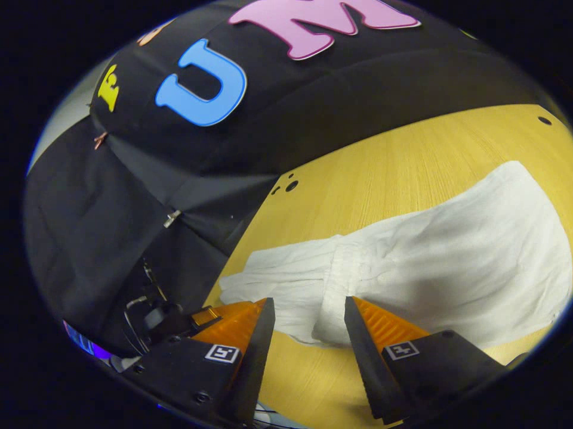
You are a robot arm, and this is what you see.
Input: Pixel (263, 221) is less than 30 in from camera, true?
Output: yep
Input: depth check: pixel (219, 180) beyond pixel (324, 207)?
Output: yep
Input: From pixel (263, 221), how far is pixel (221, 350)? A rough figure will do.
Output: 21 in
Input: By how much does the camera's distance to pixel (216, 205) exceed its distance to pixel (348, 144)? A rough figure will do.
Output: 11 in
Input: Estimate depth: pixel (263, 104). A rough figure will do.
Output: 18 in
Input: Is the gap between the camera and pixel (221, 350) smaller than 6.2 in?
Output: yep
